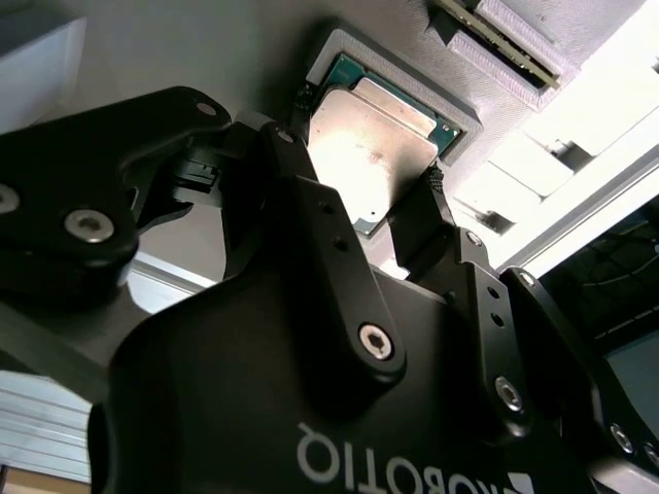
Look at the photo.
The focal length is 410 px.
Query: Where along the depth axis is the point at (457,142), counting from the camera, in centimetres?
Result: About 13.7 cm.
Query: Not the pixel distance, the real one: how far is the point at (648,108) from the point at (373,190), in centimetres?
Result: About 10.4 cm.
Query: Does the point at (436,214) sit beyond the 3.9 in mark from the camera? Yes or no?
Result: Yes.
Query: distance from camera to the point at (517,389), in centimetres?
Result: About 8.0 cm.
